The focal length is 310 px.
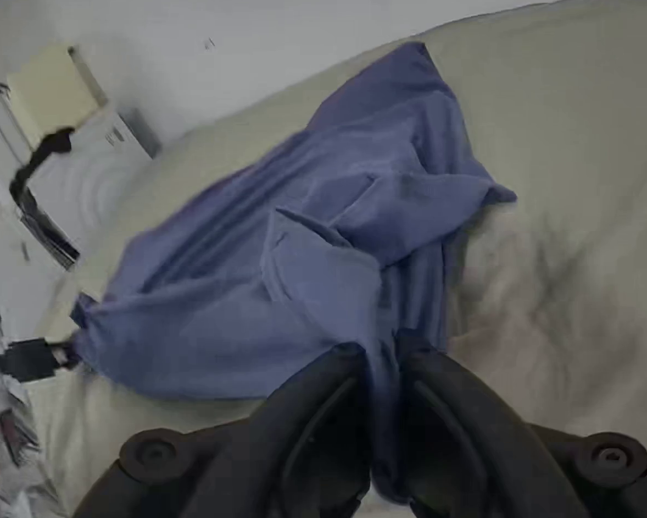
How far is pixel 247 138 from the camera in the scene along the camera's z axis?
64.2 cm

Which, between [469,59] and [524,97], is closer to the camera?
[524,97]

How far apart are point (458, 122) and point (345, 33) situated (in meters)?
0.707

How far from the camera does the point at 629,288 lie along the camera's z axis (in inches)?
4.43

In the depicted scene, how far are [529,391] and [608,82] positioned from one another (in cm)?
31.4

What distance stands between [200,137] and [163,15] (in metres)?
0.528

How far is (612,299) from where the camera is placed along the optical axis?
11.7 cm

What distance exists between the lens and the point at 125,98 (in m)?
1.232

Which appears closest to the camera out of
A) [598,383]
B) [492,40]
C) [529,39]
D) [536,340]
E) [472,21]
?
[598,383]

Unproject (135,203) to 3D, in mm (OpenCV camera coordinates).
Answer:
(-569, -133, 832)

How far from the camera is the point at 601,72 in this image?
0.651 feet

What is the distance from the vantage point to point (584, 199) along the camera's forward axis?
154mm

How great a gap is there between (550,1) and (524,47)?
46.5 centimetres

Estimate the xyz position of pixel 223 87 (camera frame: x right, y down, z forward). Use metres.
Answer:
(-0.406, -0.615, 1.032)

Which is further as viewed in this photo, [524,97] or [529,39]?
[529,39]

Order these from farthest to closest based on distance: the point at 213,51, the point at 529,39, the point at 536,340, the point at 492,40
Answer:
the point at 213,51
the point at 492,40
the point at 529,39
the point at 536,340

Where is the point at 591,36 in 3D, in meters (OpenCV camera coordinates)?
(0.373, -0.307, 0.244)

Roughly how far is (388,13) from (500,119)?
2.195 feet

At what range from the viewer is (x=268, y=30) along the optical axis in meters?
0.803

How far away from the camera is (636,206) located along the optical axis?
0.126 metres

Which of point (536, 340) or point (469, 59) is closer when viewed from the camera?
point (536, 340)

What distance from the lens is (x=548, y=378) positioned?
0.407 feet

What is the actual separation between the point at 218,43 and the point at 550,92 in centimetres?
107.2
